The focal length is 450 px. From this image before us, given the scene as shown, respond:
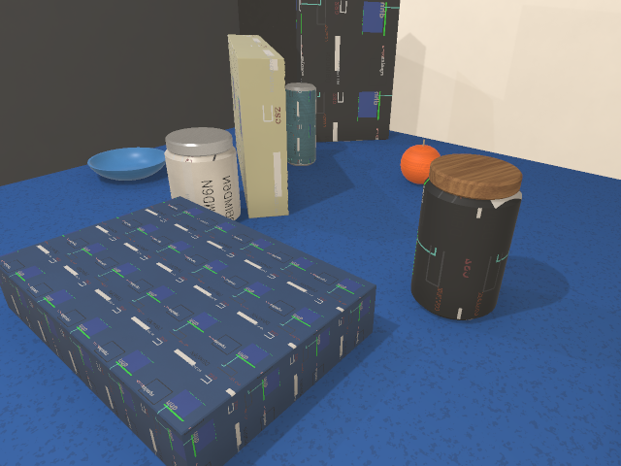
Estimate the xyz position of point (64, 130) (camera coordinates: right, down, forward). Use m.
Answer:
(-0.497, -0.208, 0.958)

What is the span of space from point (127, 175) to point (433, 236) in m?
0.495

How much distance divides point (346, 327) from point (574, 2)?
0.776 metres

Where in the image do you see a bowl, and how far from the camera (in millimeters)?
(128,162), 777 millimeters

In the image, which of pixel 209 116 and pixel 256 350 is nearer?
pixel 256 350

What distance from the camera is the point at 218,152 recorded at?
1.776 ft

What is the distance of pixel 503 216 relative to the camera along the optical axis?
0.361 m

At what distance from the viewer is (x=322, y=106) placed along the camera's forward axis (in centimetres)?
89.0

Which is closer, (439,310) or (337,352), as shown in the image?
(337,352)

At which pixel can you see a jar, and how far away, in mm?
(204, 169), 537 mm

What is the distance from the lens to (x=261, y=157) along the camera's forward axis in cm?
57.4

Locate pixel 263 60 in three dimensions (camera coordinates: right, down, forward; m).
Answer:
(-0.053, -0.198, 0.521)

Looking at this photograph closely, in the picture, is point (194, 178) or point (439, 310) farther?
point (194, 178)

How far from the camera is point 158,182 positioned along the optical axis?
0.723 metres

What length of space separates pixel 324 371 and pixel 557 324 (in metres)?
0.231

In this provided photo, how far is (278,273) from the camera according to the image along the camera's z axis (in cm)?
39.5

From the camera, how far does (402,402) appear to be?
13.13 inches

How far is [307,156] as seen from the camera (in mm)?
785

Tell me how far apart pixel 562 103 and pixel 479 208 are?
2.099ft

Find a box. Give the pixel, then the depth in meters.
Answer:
(187, 322), 0.337 meters
